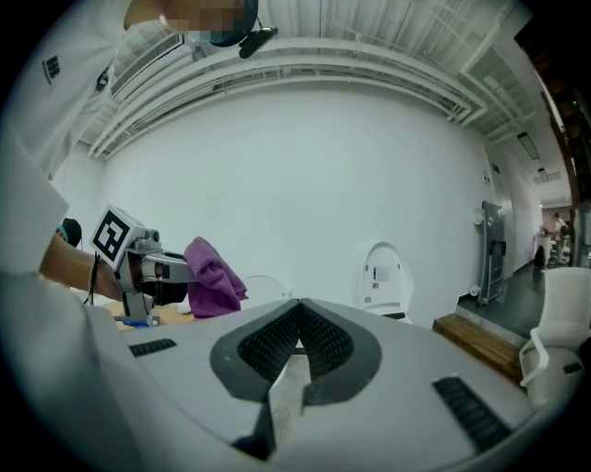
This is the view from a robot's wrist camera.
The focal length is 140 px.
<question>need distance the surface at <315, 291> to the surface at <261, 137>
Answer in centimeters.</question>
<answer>Roughly 131.8cm.</answer>
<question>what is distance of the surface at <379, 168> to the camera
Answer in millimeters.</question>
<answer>That's 938mm.</answer>
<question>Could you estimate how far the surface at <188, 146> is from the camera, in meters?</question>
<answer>Close to 1.082m.</answer>
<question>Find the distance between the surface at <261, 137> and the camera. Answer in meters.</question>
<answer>About 1.013m.</answer>
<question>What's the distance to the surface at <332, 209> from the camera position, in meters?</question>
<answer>Maybe 0.979m.</answer>
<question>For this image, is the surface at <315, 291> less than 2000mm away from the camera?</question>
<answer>yes</answer>
